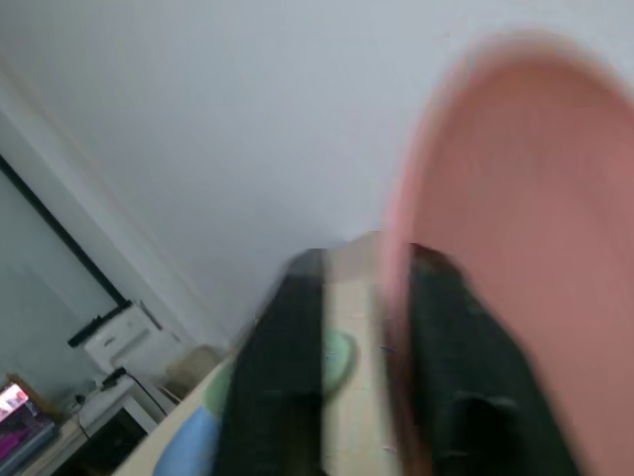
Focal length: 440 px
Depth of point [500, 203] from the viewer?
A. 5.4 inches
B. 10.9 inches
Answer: A. 5.4 inches
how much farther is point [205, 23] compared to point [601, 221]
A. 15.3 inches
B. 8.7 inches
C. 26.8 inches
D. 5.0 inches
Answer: C. 26.8 inches
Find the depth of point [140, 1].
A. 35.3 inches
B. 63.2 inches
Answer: A. 35.3 inches
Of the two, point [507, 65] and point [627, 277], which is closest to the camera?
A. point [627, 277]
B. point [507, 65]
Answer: B. point [507, 65]
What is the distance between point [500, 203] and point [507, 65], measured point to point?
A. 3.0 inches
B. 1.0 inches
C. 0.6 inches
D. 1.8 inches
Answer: D. 1.8 inches
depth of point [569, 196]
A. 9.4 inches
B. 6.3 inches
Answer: B. 6.3 inches
